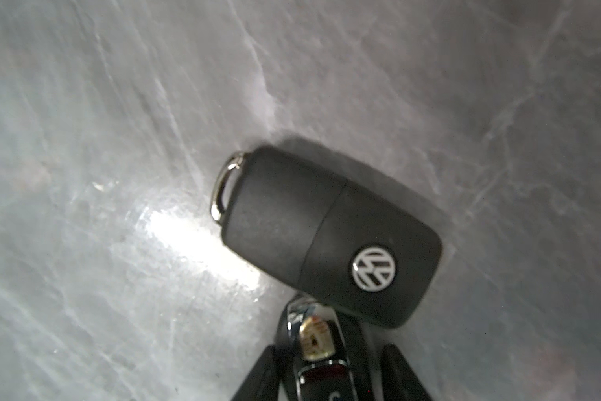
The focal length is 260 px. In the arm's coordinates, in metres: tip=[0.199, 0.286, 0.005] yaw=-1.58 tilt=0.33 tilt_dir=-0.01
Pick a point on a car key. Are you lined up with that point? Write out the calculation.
Car key: pixel (323, 234)
Where the gripper would land: (322, 360)
Offset right in the image: about 0.000 m
Offset up in the image: about 0.048 m
Image right, in the arm's axes = (cos(yaw), sin(yaw)) = (cos(-1.58), sin(-1.58)) = (-0.009, -1.000)
Image up, in the arm's axes = (-sin(yaw), cos(yaw)) = (1.000, -0.009)
Move = offset right * image right + offset up * image up = 0.000 * (-0.009, -1.000) + 0.048 * (1.000, -0.009) = (0.048, 0.000) m
Target = tip + move = (0.199, 0.286) + (0.048, 0.000) = (0.247, 0.286) m
Distance to move = sqrt(0.048^2 + 0.000^2) = 0.048 m
Lined up (within 0.02 m)? 0.048 >= 0.02, so no
